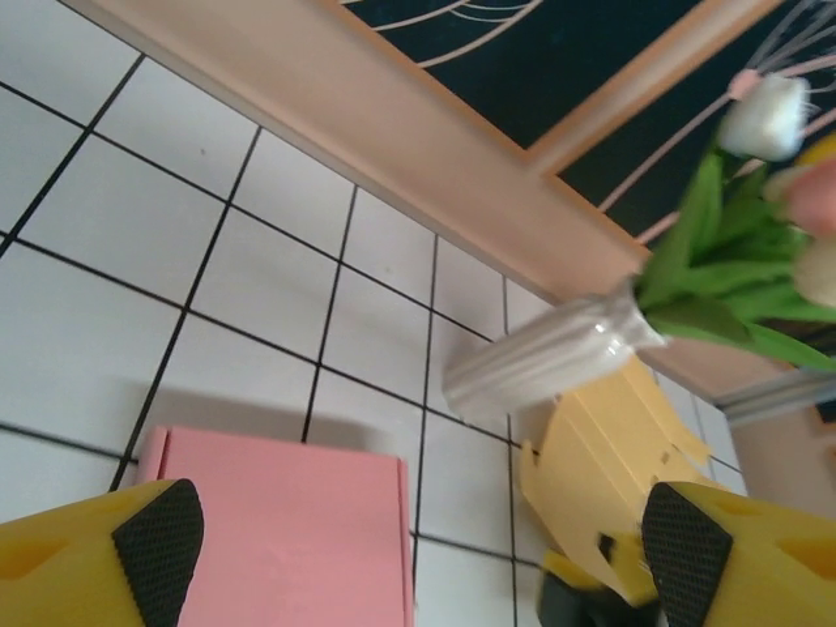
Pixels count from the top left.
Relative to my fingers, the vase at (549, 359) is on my right.
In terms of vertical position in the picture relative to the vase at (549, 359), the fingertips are further down.
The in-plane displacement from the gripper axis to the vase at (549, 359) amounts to 3.6 in to the right and 4.7 in down.
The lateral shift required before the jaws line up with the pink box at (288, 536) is 2.7 in to the left.
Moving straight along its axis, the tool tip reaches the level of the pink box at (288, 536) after 4.8 in.
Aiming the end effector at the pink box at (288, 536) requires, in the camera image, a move down.
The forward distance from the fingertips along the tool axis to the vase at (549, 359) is 9.7 in.
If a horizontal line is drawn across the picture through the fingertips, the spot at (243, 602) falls below it.
